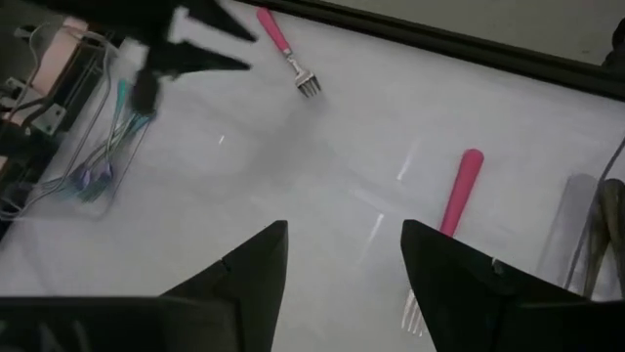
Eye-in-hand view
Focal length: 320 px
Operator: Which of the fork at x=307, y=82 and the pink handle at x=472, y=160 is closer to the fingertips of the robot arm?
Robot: the pink handle
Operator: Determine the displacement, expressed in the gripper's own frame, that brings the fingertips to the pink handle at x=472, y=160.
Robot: right: 0.152 m, then down: 0.041 m, then forward: 0.212 m
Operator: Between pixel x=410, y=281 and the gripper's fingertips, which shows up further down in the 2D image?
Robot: pixel x=410, y=281
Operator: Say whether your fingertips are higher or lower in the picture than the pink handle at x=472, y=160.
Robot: lower
